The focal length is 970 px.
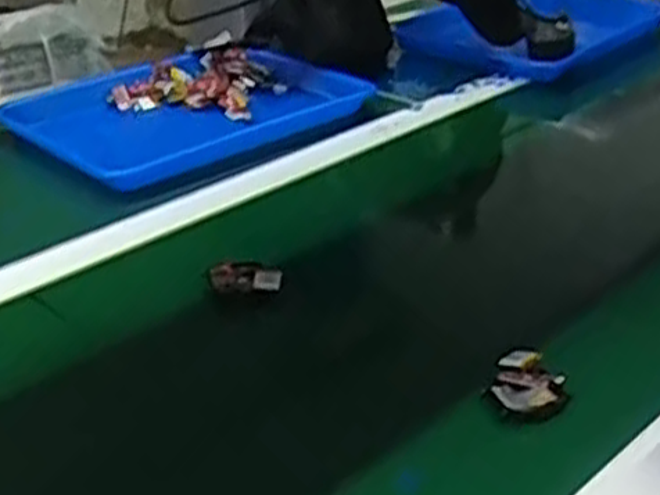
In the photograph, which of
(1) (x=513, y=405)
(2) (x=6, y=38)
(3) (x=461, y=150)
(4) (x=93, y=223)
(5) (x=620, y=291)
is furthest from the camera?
(2) (x=6, y=38)

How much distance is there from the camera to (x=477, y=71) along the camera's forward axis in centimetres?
112.3

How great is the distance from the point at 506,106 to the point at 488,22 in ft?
0.564

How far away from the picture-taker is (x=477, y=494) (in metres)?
1.060

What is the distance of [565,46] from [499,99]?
100 millimetres

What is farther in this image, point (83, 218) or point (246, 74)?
point (246, 74)

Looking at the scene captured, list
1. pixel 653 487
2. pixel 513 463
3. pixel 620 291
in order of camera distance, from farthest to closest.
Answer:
pixel 513 463
pixel 620 291
pixel 653 487

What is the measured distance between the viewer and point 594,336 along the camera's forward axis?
3.178 feet

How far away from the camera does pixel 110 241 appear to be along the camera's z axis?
801 millimetres

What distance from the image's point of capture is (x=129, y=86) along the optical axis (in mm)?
1040

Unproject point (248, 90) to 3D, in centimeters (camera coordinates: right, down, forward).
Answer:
(-8.8, -16.9, 104.3)

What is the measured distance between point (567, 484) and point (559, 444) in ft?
0.175

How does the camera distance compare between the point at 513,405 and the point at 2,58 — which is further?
the point at 2,58

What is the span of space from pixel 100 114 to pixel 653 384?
0.634m

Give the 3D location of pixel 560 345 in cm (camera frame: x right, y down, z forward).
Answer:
(24.0, 10.2, 100.2)

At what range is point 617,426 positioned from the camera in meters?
1.034

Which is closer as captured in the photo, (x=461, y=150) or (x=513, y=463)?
(x=513, y=463)

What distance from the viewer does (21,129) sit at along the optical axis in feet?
3.009

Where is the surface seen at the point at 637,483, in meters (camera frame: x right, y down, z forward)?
(0.168, 0.129, 0.527)

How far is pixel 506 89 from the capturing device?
106.2 centimetres

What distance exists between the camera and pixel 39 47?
226.1 centimetres

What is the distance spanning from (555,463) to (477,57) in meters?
0.466

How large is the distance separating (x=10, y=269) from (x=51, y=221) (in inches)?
2.18
